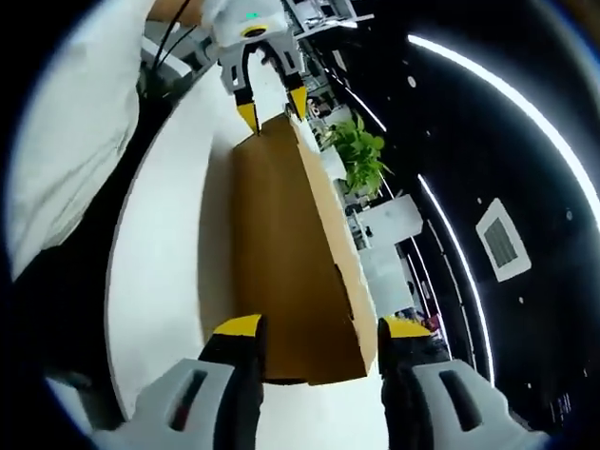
Verify: the point at (x=301, y=185) has smaller depth from the camera than the point at (x=464, y=215).
Answer:
Yes
Is the point at (x=359, y=192) nearer the camera than the point at (x=308, y=237) is?
Answer:
No
Seen from the camera, which is farther off, the point at (x=451, y=184) or the point at (x=447, y=88)? Reply in plain English.
Answer:
That would be the point at (x=451, y=184).
Report the depth value at the point at (x=263, y=108). Answer in centimetres. A rough figure will do. Reply in plain English.
Answer:
It's about 59 cm away.
How long would a straight line from the point at (x=359, y=192) to the point at (x=301, y=185) be? Answer in centimetres. A rough figure will do. Reply in plain English.
Answer:
77 cm
Give the 3D distance separating the point at (x=447, y=88) and the point at (x=263, y=108). Answer in centimetres. A rough figure will do. Reply in plain English.
Answer:
That's roughly 259 cm.
The point at (x=451, y=184) and the point at (x=308, y=237): distance? Answer in centimetres. A rough figure will do. Reply in plain English.
Answer:
359 cm or so.
